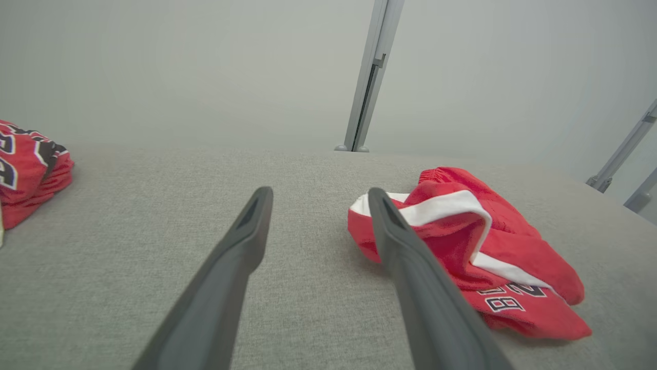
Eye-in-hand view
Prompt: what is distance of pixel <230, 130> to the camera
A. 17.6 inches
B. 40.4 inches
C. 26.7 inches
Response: C

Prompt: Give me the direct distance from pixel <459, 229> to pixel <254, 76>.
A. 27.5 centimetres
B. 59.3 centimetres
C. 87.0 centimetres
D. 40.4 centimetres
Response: B

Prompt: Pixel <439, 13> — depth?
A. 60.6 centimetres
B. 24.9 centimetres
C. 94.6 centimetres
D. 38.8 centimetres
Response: A

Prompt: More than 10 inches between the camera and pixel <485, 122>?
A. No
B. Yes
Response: B

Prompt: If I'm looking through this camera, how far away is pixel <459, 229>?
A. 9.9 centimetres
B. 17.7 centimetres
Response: B

